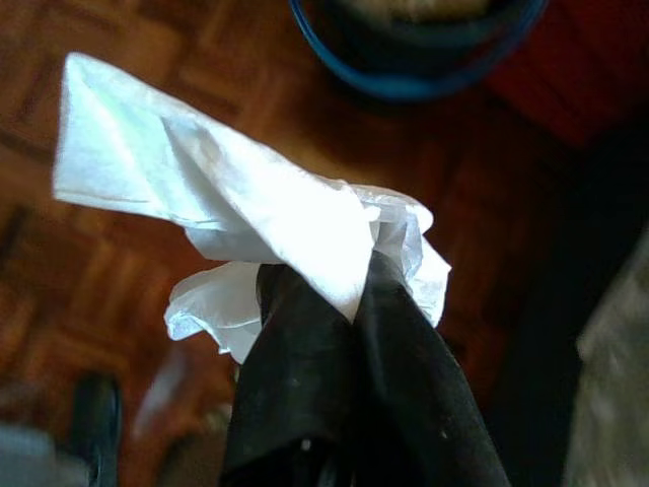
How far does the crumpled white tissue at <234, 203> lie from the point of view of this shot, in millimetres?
From where the picture was taken, the crumpled white tissue at <234, 203> is about 62 mm away.
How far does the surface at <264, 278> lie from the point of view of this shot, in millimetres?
From where the picture was taken, the surface at <264, 278> is about 74 mm away.
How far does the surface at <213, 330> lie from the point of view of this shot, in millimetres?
From where the picture was taken, the surface at <213, 330> is about 114 mm away.
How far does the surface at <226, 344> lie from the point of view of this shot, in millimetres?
From where the picture was taken, the surface at <226, 344> is about 112 mm away.
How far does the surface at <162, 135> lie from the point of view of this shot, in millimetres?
From where the picture was taken, the surface at <162, 135> is about 67 mm away.
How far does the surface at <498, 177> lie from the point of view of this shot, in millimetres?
From where the picture was taken, the surface at <498, 177> is about 837 mm away.
